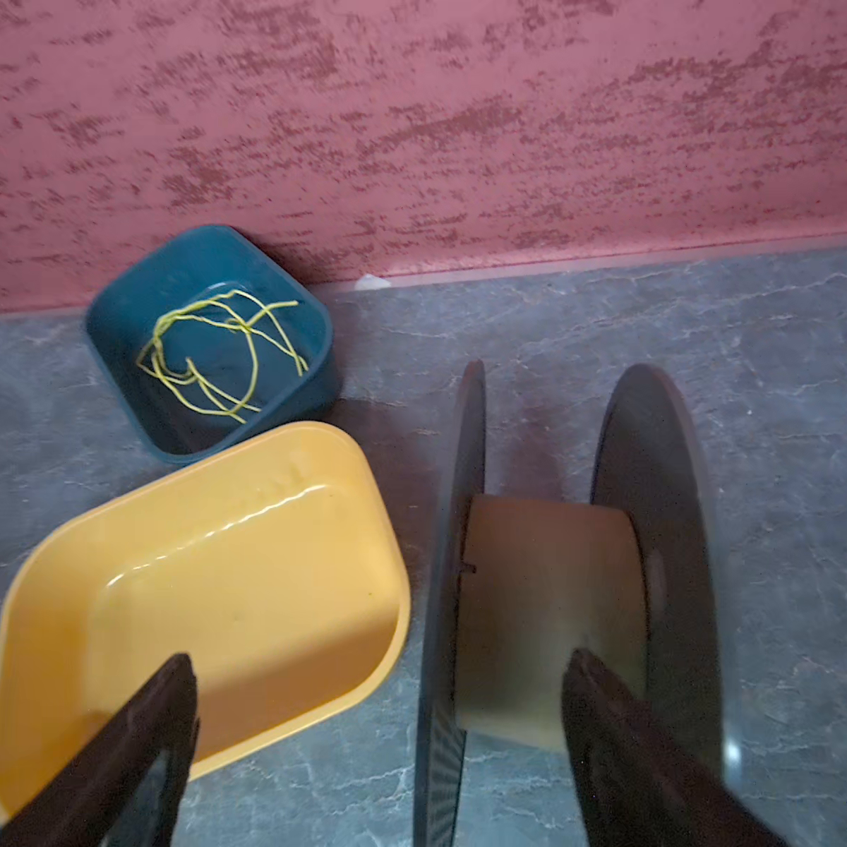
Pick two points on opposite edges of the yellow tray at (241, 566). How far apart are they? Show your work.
Physical span ≈ 17.3 cm
Edges: (117, 498), (233, 760)
Span in the image = sqrt((233 - 117)^2 + (760 - 498)^2) = 287 px
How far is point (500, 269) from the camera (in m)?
0.444
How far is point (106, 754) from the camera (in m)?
0.071
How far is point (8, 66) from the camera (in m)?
0.368
